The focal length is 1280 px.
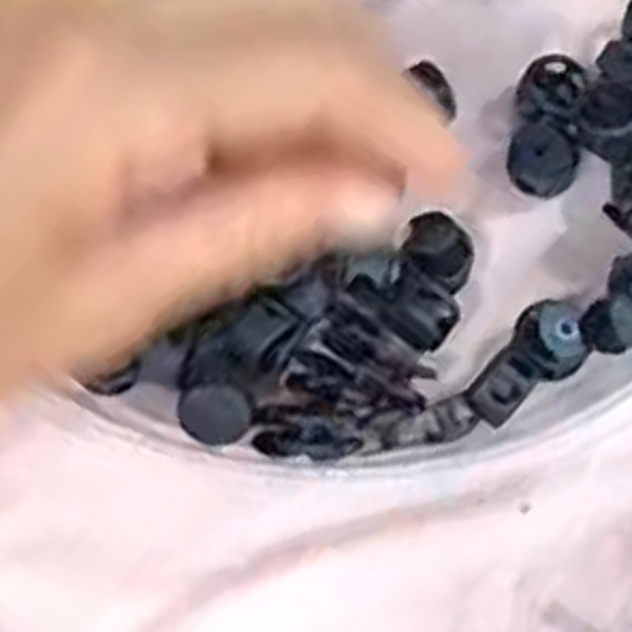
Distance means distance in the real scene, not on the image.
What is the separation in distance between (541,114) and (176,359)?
11.1 centimetres

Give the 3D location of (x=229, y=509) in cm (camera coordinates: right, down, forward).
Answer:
(-2.0, 4.3, 29.4)

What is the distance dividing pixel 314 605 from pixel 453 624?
0.030 metres

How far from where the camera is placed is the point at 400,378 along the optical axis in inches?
11.79

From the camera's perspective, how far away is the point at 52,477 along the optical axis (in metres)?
0.298

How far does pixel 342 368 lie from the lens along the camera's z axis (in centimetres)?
29.8

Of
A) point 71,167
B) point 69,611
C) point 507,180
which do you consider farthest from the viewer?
point 507,180

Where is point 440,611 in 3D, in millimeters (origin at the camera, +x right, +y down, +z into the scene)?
(27, 64, 291)

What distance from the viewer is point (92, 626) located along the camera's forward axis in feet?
0.949

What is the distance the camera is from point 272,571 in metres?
0.291

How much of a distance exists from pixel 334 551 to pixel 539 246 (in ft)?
0.299

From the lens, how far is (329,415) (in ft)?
0.967

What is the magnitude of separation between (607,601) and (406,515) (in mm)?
46

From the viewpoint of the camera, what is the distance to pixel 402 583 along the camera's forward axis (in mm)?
292

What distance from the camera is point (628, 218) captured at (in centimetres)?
31.1

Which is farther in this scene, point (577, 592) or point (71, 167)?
point (577, 592)

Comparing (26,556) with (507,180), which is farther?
(507,180)

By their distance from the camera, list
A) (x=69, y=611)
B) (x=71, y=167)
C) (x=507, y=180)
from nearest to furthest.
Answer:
(x=71, y=167)
(x=69, y=611)
(x=507, y=180)

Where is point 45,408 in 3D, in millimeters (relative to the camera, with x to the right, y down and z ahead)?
(-63, 22, 300)

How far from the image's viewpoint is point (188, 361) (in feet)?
0.953

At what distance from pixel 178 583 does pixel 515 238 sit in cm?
11.7

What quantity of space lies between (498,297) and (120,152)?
148mm
